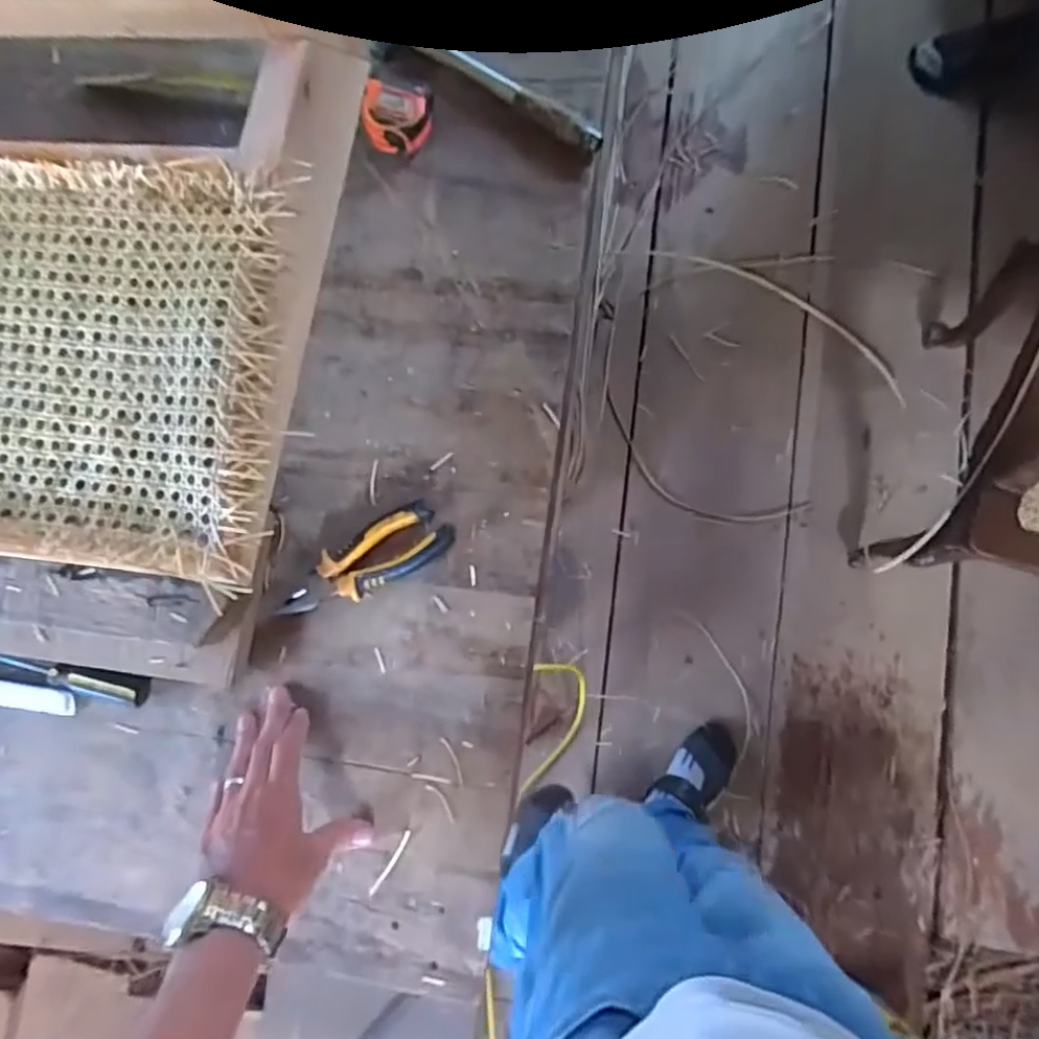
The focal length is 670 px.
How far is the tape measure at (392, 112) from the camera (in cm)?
59.7
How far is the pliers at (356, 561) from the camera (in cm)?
57.6
